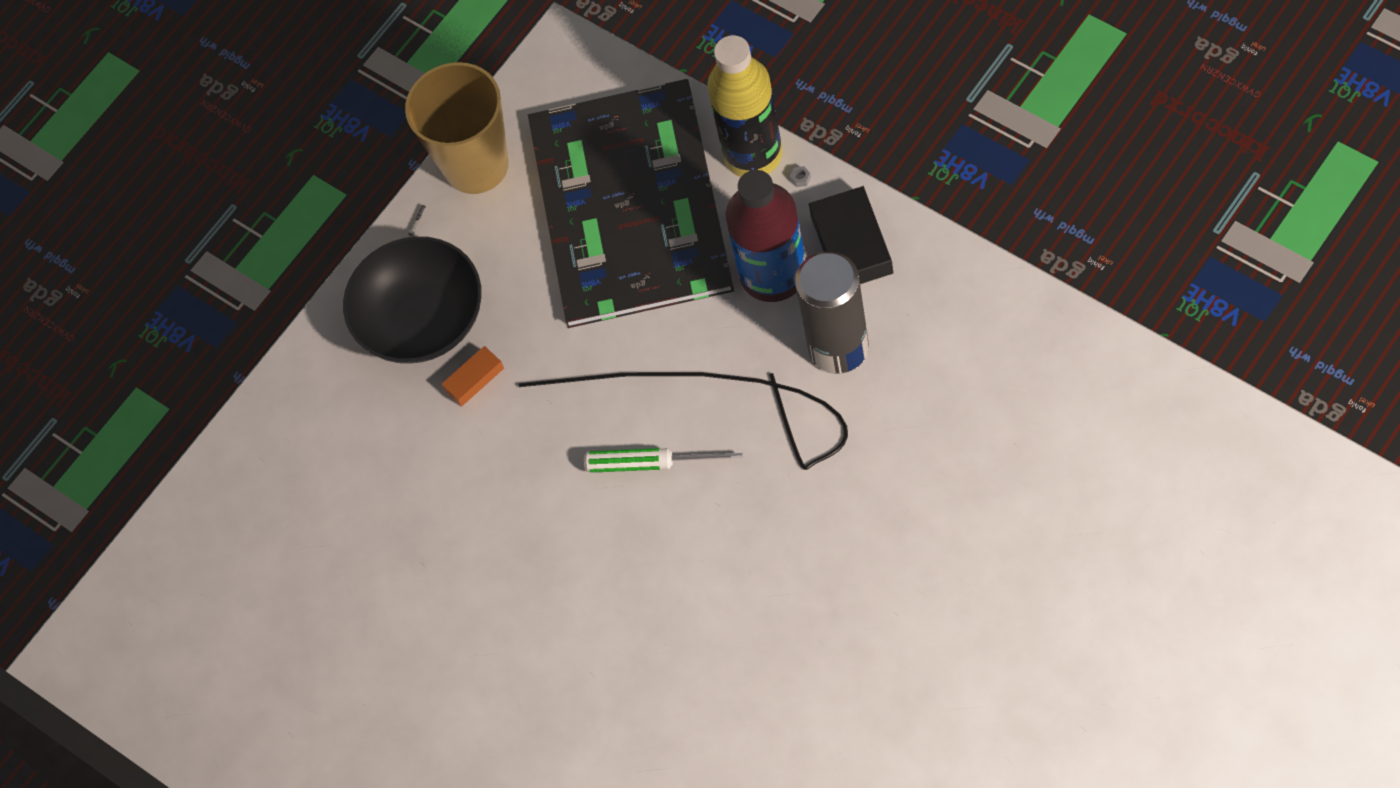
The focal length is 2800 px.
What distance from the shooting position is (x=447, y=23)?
337.0cm

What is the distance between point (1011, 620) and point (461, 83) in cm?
69.1

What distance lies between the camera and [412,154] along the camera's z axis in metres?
3.295

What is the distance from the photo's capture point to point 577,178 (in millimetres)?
2537

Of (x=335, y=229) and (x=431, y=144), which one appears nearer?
(x=431, y=144)

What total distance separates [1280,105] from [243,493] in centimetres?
135.3

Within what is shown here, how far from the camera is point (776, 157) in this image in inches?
99.18

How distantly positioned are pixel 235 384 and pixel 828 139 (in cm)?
73.7

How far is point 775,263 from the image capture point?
2409mm

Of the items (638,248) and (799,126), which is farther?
(799,126)

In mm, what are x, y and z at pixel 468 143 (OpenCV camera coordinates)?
(-203, -220, 2457)

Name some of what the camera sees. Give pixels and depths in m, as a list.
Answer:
- can (832, 312): 2.325 m
- box (852, 232): 2.463 m

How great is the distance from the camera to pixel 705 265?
2.483 meters

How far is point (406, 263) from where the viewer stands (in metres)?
2.517

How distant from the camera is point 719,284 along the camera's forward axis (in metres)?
2.473

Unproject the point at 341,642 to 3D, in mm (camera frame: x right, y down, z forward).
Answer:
(-305, 211, 2381)

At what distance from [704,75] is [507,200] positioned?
0.791 m

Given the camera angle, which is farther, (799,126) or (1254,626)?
(799,126)
